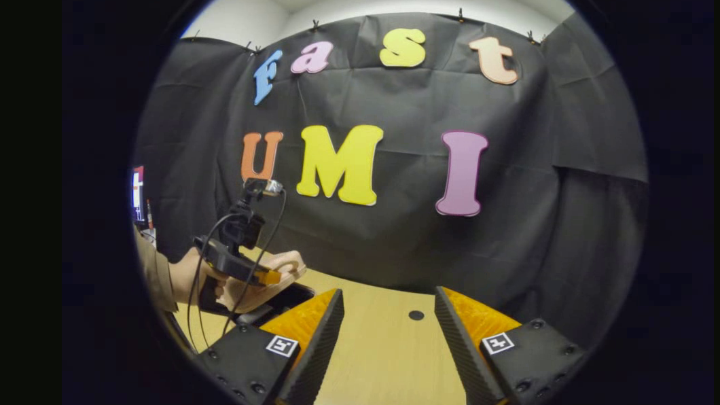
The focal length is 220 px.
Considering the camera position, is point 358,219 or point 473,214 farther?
point 358,219

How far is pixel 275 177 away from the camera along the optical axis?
97.3cm

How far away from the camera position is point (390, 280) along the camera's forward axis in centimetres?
83.1

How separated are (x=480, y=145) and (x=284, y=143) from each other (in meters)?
0.834

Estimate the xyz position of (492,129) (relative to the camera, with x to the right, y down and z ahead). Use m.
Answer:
(0.459, -0.295, 0.607)

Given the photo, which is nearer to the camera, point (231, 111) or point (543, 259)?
point (543, 259)

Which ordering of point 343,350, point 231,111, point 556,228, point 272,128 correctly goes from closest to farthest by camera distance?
point 343,350 < point 556,228 < point 272,128 < point 231,111

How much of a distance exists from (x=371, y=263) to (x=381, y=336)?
35.3cm

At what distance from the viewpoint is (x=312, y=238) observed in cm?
91.2

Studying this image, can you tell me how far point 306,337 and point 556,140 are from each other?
1.003m

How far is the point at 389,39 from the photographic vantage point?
67.5cm

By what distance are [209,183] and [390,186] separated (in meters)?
1.214

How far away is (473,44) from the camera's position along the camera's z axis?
565 millimetres

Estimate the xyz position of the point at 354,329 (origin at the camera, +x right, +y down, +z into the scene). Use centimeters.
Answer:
(-3.5, 46.4, 57.9)

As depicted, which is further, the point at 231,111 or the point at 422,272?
the point at 231,111

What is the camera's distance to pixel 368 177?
77.5 cm

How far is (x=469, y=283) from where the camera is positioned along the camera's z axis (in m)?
0.729

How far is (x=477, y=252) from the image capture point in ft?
2.304

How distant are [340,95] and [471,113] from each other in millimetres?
530

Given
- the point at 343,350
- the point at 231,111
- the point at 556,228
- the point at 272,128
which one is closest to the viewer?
the point at 343,350

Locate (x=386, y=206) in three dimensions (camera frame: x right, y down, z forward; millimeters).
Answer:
(94, 16, 764)

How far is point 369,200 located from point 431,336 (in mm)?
586

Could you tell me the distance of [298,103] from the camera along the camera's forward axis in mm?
887
